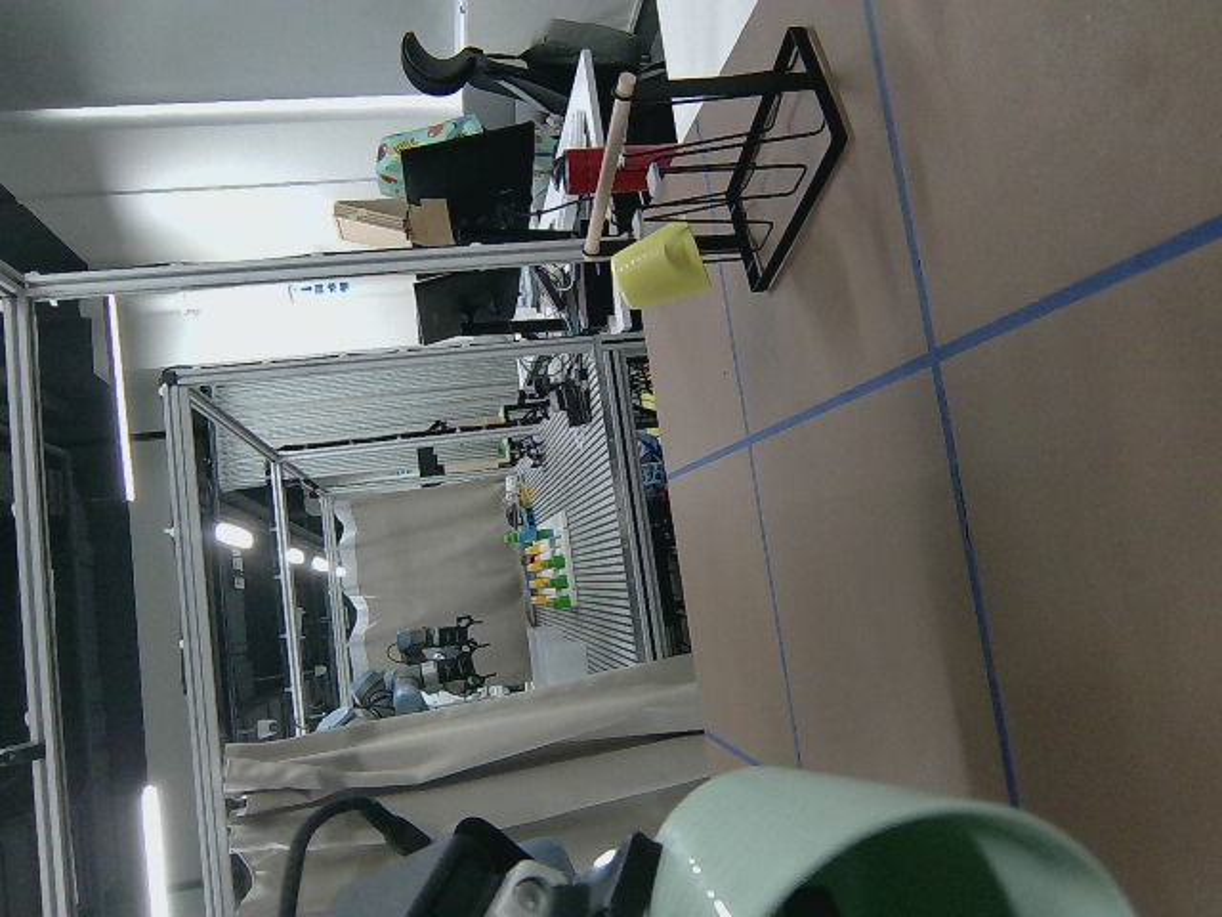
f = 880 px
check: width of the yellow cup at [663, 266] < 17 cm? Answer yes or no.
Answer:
Yes
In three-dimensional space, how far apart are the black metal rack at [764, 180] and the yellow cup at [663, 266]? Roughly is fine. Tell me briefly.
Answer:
~15 cm
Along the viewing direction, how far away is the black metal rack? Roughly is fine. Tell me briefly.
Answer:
Maybe 88 cm.
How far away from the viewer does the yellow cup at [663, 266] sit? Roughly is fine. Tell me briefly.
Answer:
83 cm, roughly.
